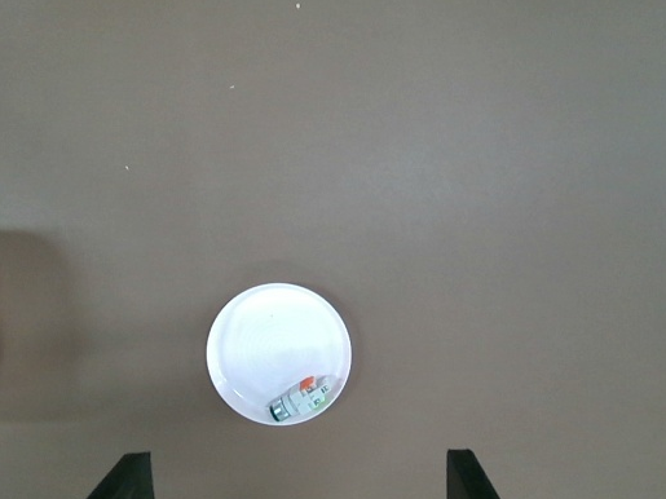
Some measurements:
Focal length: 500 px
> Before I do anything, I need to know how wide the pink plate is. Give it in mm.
It measures about 183 millimeters.
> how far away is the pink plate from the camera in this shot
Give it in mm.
Roughly 644 millimeters.
